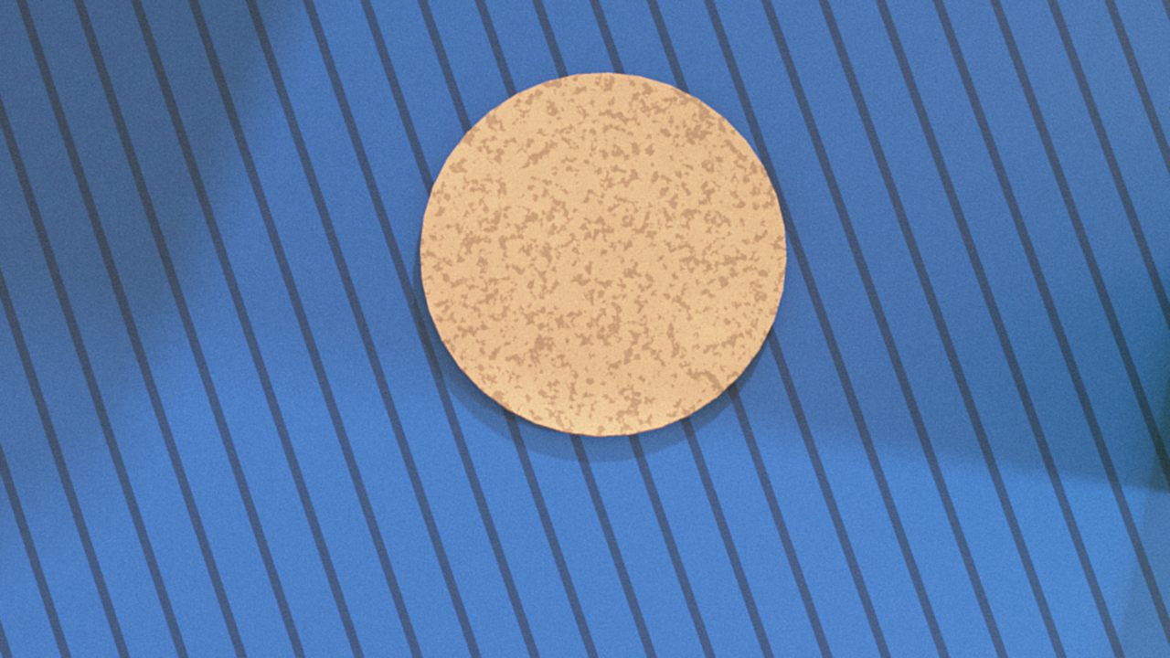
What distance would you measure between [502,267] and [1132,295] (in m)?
0.15

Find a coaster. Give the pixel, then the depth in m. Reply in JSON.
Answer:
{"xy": [602, 254], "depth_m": 0.794}

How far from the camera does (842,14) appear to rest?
80.5 cm

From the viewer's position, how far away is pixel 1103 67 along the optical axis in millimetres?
804

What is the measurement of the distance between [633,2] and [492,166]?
2.10 inches

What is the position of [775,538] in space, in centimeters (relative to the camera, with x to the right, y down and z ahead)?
(4.5, 5.0, 79.1)

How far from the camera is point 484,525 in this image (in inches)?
31.15

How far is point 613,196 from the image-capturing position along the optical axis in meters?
0.80

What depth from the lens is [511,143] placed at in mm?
797

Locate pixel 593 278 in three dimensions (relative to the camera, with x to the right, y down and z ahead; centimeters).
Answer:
(0.2, -1.2, 79.4)

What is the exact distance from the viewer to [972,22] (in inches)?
31.69

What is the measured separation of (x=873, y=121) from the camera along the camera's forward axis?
802 mm

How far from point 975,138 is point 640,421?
0.11m

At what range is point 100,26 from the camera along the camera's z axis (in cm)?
80.4

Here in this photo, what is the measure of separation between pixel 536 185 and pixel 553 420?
5.7 centimetres
